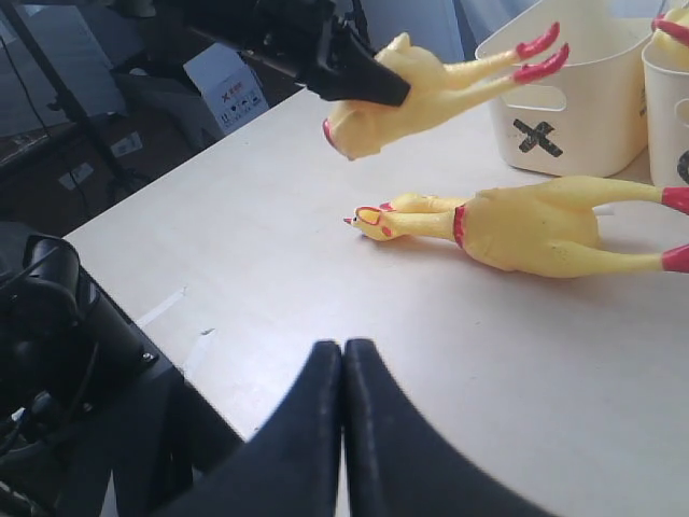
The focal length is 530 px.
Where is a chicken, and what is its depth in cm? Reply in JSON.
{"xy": [534, 228], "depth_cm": 47.1}
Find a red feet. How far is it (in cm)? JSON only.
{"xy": [530, 49], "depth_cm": 41.2}
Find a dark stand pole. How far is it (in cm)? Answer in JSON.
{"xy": [125, 180], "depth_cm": 180.5}
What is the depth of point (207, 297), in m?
0.660
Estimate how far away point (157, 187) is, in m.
0.992
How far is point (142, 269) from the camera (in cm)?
76.8
